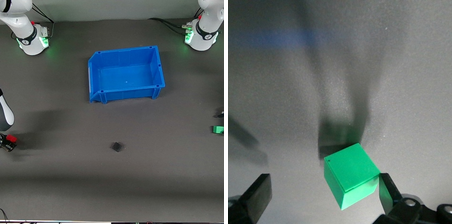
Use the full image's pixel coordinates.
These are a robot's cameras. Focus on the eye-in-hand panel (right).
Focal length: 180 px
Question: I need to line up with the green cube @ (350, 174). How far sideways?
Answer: The lateral shift required before the jaws line up with the green cube @ (350, 174) is 21 millimeters to the right.

